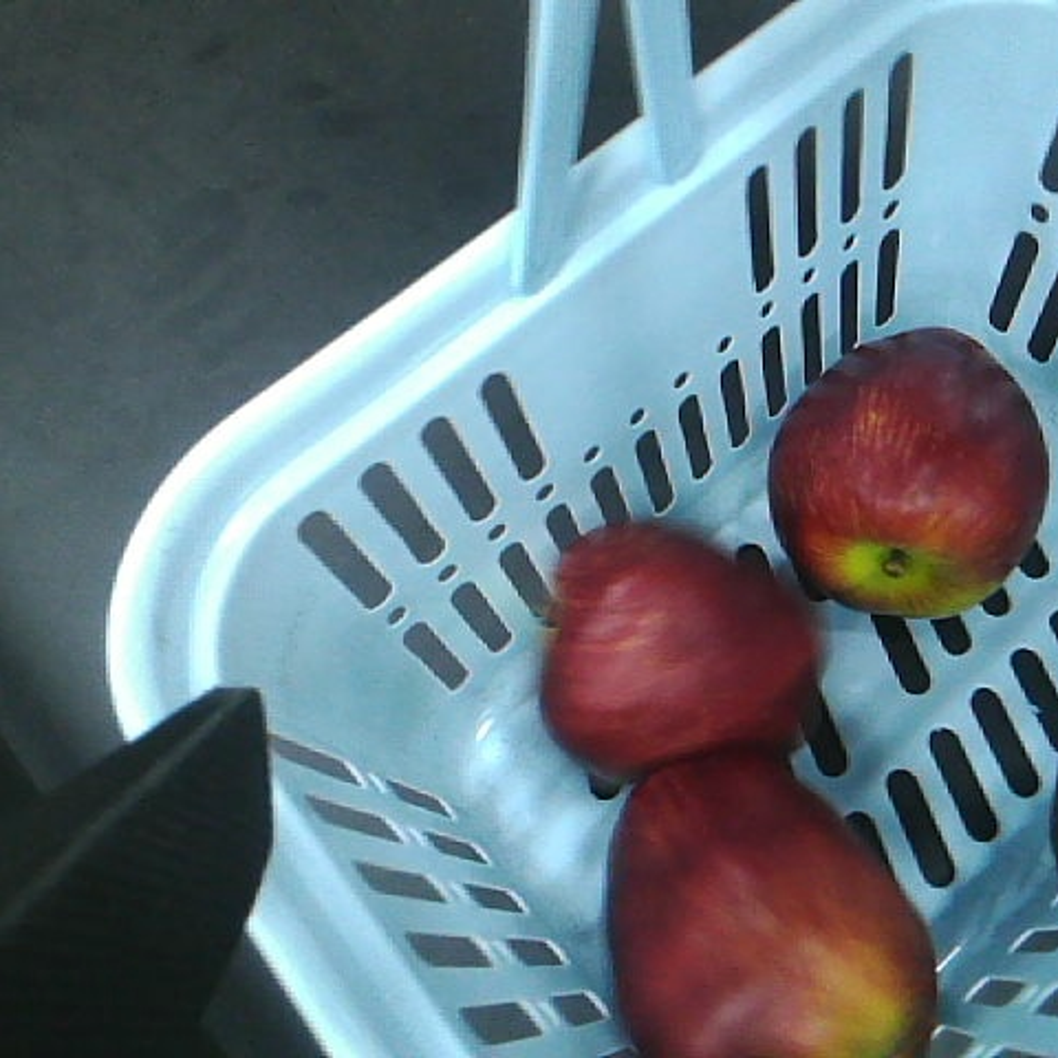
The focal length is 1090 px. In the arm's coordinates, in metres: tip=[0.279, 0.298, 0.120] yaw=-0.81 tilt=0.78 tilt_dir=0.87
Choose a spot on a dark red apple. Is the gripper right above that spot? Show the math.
Dark red apple: at (763, 935)
Going straight down, the gripper lands at: (713, 865)
Offset right in the image ≈ 0.010 m
Offset up in the image ≈ -0.014 m
Image right, in the arm's axes = (cos(yaw), sin(yaw)) = (cos(-0.81), sin(-0.81)) = (0.689, -0.724)
Image up, in the arm's axes = (-sin(yaw), cos(yaw)) = (0.724, 0.689)
Move = offset right × image right + offset up × image up = 0.010 × (0.689, -0.724) + (-0.014) × (0.724, 0.689) = (-0.003, -0.017) m
New position = tip + move = (0.279, 0.298) + (-0.003, -0.017) = (0.276, 0.281) m
Distance to move = √((-0.003)² + (-0.017)²) = 0.017 m
Lined up (within 0.02 m)? 0.017 < 0.02, so yes
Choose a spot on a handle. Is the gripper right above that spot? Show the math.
Handle: at (547, 100)
Going straight down, the gripper lands at: (713, 865)
Offset right in the image ≈ -0.023 m
Offset up in the image ≈ 0.110 m
Image right, in the arm's axes = (cos(yaw), sin(yaw)) = (cos(-0.81), sin(-0.81)) = (0.689, -0.724)
Image up, in the arm's axes = (-sin(yaw), cos(yaw)) = (0.724, 0.689)
Move = offset right × image right + offset up × image up = -0.023 × (0.689, -0.724) + 0.110 × (0.724, 0.689) = (0.064, 0.092) m
New position = tip + move = (0.279, 0.298) + (0.064, 0.092) = (0.343, 0.390) m
Distance to move = √(0.064² + 0.092²) = 0.112 m
Lined up (within 0.02 m)? 0.112 ≥ 0.02, so no
